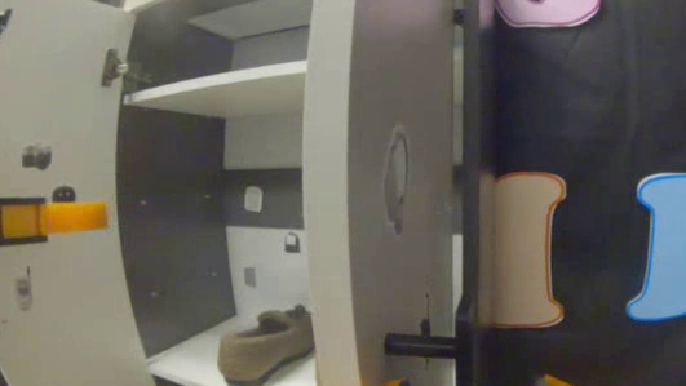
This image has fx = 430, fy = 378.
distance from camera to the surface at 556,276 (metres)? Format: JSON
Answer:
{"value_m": 0.574}
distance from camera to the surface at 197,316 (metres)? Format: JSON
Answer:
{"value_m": 0.717}
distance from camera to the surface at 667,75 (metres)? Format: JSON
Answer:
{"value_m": 0.478}
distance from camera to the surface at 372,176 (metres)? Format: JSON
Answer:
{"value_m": 0.151}
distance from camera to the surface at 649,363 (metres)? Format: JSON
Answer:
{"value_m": 0.533}
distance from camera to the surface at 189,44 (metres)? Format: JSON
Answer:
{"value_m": 0.658}
